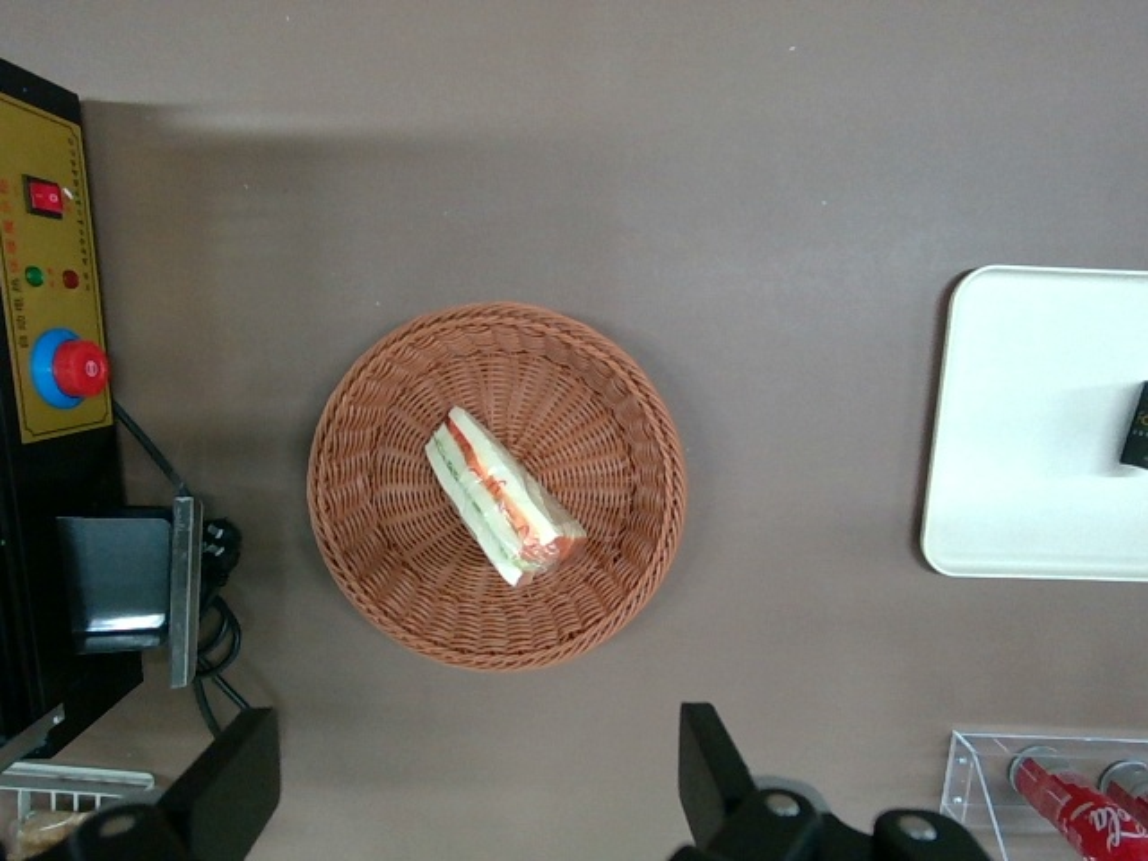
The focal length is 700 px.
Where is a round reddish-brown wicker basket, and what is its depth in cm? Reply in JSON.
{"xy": [388, 521], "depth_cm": 58.2}
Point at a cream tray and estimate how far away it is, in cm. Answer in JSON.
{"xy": [1034, 429], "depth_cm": 58.9}
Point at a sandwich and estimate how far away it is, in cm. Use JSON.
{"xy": [503, 497], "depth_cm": 49.2}
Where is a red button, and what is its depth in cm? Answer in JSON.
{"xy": [85, 368], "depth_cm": 51.1}
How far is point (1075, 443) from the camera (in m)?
0.592
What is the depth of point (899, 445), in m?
0.593
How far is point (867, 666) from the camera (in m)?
0.626
